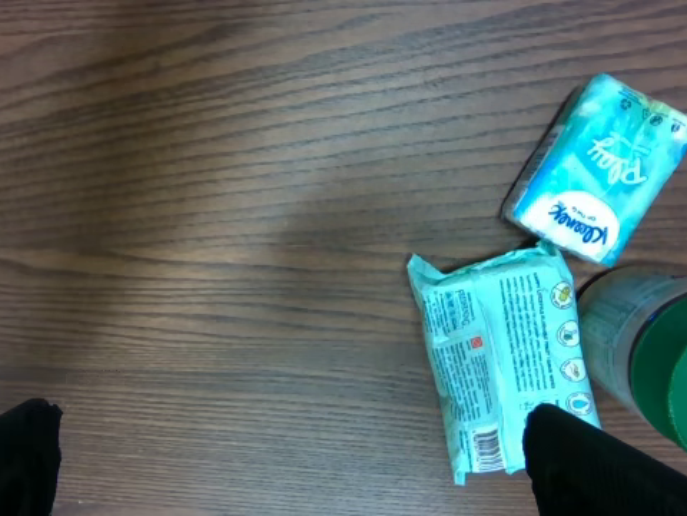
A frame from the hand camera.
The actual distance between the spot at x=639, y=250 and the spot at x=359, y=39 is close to 17.9 cm.
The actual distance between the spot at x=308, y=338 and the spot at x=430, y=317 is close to 7.1 cm.
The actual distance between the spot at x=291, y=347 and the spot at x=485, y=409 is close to 10.6 cm.
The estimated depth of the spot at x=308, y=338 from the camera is 26.1 cm.
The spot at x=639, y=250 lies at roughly 24.9 cm from the camera.
